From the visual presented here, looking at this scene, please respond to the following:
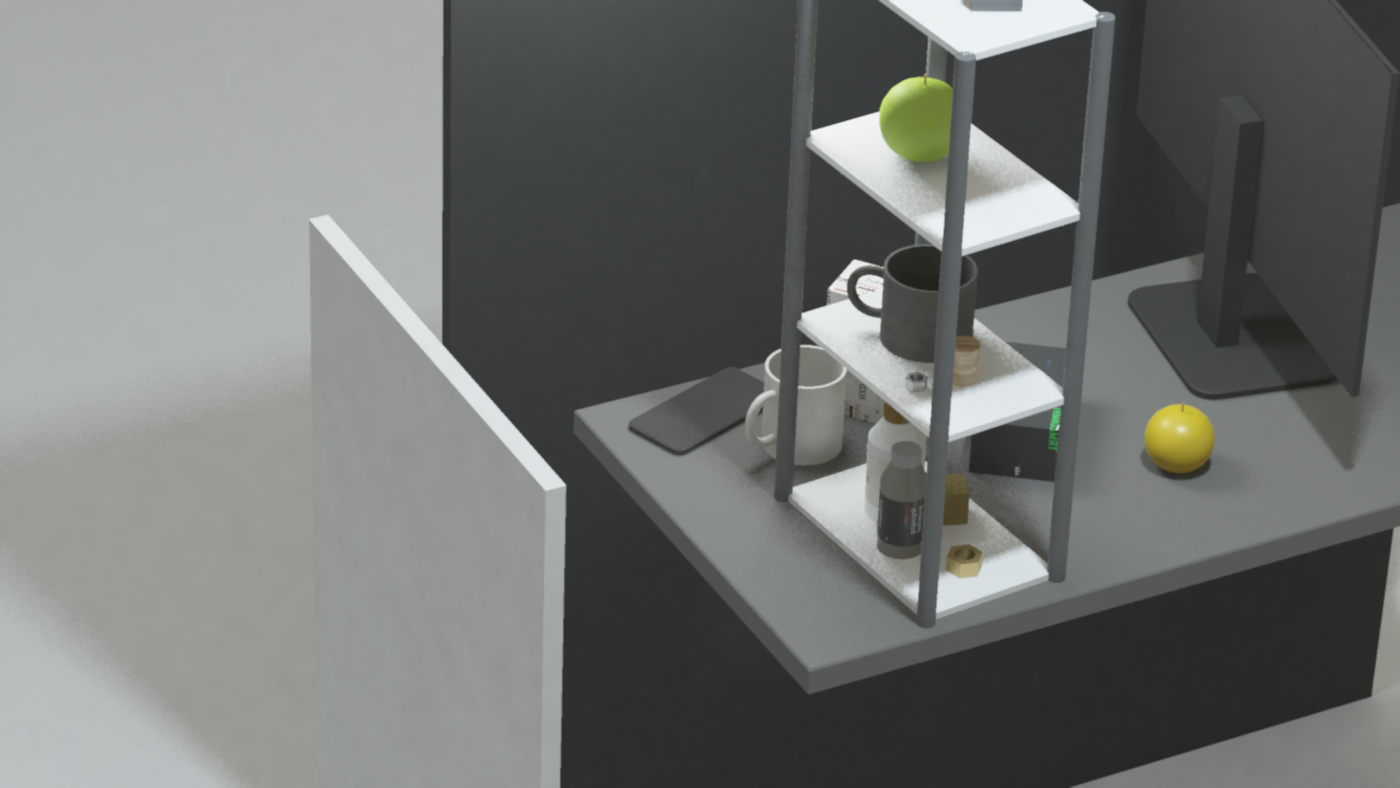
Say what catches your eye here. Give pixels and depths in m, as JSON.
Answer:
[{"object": "monitor", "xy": [1270, 188], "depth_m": 4.879}]

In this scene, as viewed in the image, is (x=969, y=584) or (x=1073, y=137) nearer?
(x=969, y=584)

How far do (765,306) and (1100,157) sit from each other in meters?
0.973

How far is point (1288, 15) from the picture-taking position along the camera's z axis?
477.4 cm

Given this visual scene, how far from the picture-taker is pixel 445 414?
441.2cm

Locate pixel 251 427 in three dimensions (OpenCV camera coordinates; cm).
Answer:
(-62.0, 4.6, 658.3)

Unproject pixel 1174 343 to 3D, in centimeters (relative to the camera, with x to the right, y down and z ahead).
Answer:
(50.0, -5.3, 501.4)

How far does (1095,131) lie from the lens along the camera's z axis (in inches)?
172.38

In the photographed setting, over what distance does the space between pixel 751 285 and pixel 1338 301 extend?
795 millimetres

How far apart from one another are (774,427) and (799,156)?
36.9cm

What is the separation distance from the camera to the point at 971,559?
463.5 centimetres

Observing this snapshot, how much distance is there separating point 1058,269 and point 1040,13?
3.912ft

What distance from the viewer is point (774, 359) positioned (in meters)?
4.818

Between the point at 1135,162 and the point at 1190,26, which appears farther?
the point at 1135,162

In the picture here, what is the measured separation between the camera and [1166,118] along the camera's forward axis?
5.136 m

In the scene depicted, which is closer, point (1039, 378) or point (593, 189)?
point (1039, 378)

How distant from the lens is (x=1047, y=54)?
17.474ft

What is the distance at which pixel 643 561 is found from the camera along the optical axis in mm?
5419
